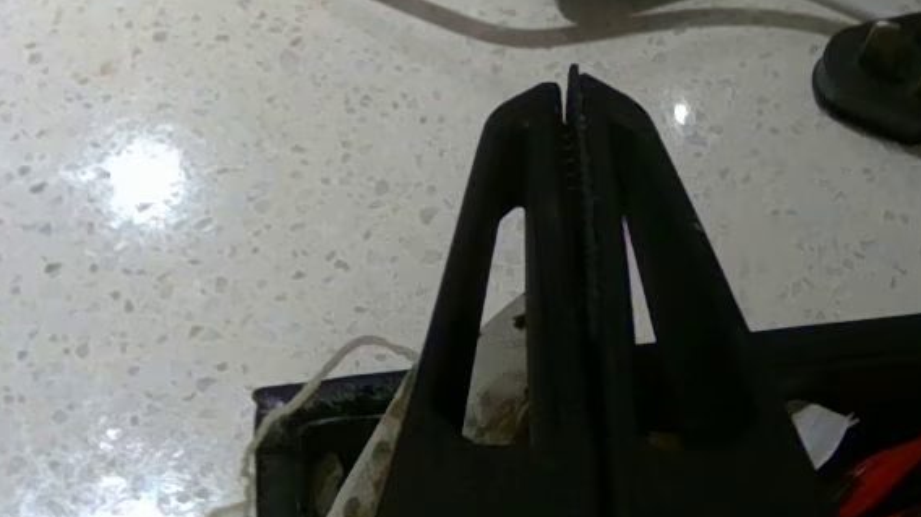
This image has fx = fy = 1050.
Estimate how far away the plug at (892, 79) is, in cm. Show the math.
Physical size ≈ 3.6 cm
Opposite edges: (881, 19), (904, 143)
Size in the image = sqrt((904 - 881)^2 + (143 - 19)^2) = 126 px
Depth = focal length * physical size / size in the image = 1050 * 3.6 / 126 = 30.0 cm
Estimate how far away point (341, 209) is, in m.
0.270
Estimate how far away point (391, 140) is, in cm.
28.2
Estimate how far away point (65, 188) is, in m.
0.276
